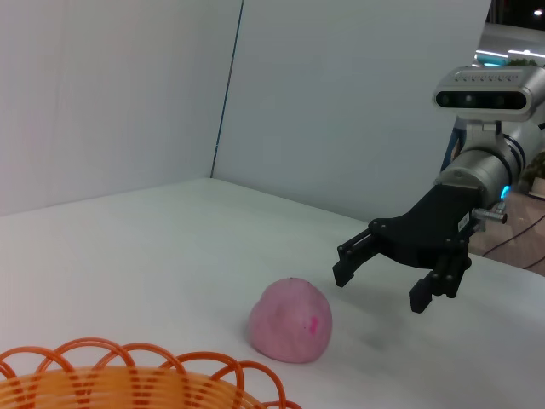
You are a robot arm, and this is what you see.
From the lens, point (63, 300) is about 415 mm away.
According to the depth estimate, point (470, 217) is 415 mm from the camera.
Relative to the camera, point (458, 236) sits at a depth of 390 mm.
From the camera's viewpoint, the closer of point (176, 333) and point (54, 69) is point (176, 333).
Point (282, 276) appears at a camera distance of 551 mm.
